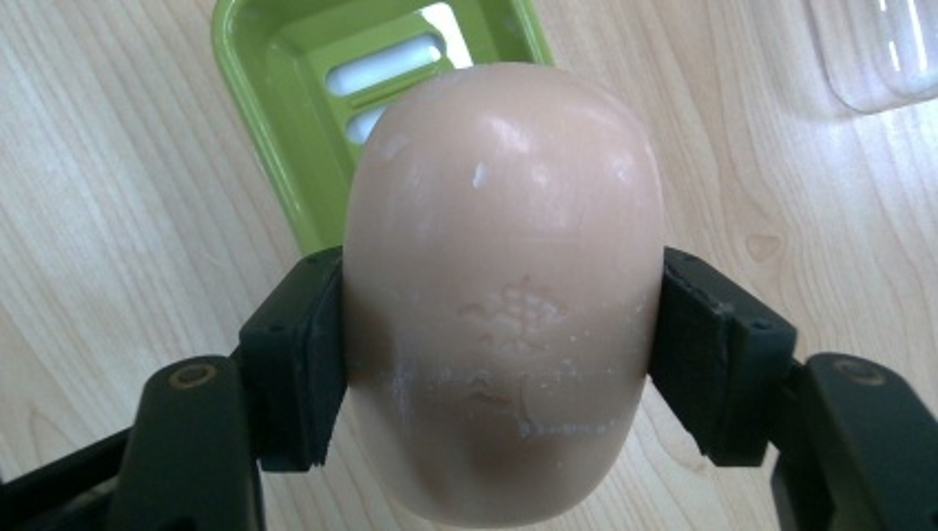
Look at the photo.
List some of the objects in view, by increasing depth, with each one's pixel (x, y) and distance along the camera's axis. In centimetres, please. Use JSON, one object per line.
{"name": "green plastic soap dish", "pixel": [310, 80], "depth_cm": 16.8}
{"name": "clear plastic container", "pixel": [879, 56], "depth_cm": 19.5}

